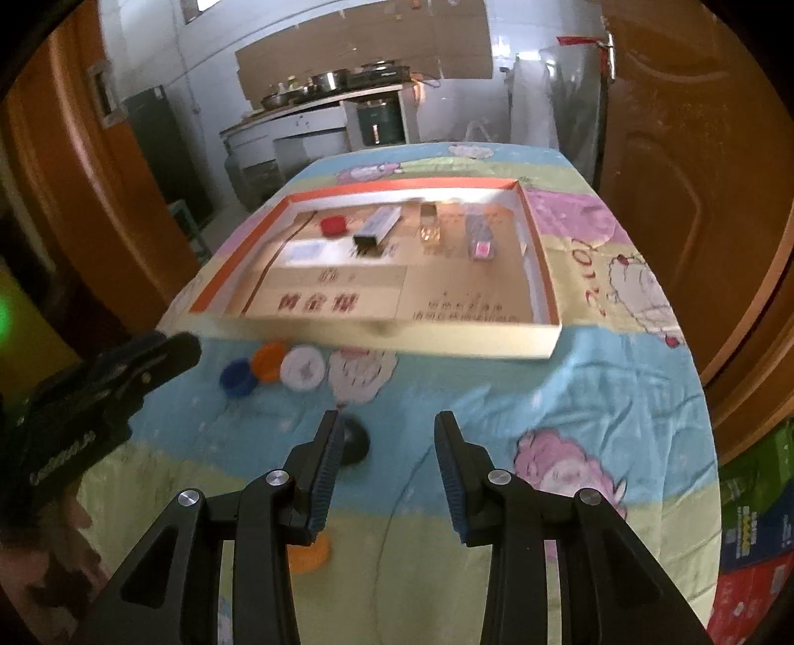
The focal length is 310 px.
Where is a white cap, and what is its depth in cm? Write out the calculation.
Pixel: (302, 368)
Opposite edges: (303, 345), (303, 391)
Span in pixels = 391 - 345 = 46 px
Real span ≈ 3.2 cm
Depth = focal length × real span / span in pixels = 310 × 3.2 / 46 = 21.6 cm
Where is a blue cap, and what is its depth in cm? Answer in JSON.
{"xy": [238, 377], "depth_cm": 21.0}
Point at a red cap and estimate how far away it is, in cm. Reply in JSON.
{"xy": [332, 226], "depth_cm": 31.4}
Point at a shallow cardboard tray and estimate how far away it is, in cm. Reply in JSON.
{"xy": [387, 337], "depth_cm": 19.7}
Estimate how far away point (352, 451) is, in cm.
15.9
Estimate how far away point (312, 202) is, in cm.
36.9
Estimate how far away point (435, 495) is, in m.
0.14
